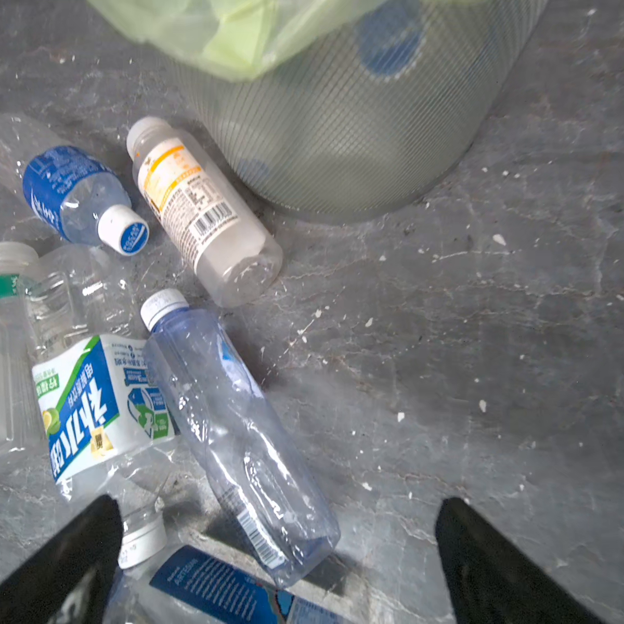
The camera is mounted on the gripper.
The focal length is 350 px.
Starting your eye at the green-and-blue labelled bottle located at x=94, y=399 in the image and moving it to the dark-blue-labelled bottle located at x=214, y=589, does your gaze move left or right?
right
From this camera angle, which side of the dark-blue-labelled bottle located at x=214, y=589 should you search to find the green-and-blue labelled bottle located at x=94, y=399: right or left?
left
